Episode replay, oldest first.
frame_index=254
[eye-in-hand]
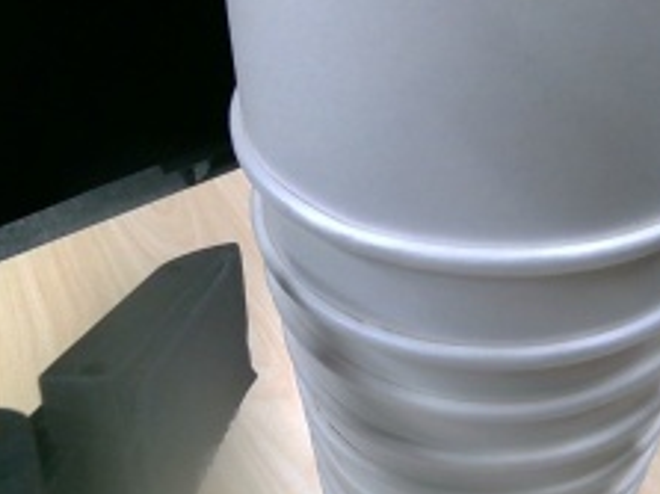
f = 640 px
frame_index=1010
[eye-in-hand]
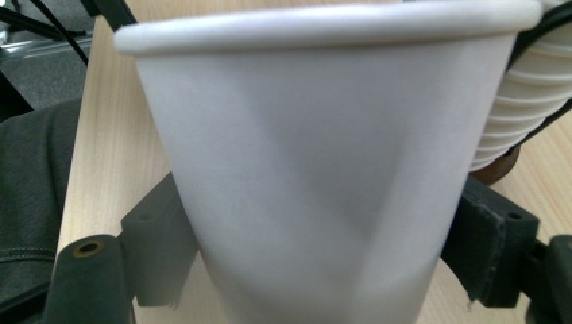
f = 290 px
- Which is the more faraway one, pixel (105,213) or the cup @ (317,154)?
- pixel (105,213)
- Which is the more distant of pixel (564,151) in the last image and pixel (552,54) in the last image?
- pixel (564,151) in the last image
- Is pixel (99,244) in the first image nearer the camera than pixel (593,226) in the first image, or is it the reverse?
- pixel (593,226) in the first image
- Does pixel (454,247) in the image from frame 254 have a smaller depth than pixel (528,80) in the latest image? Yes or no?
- yes
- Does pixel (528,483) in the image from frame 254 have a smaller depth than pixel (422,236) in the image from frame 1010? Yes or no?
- no
